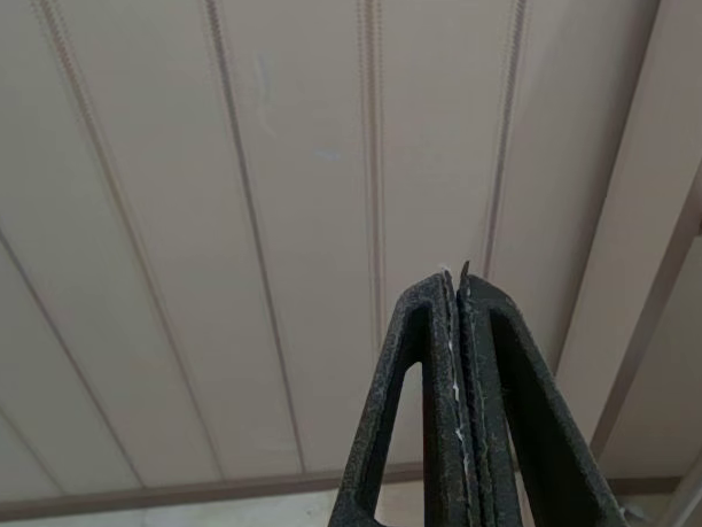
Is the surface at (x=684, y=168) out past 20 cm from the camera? yes
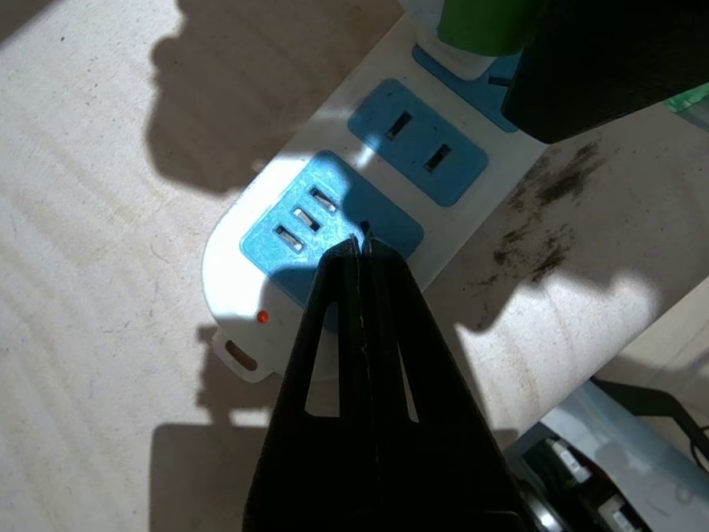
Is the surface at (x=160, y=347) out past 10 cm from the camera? yes
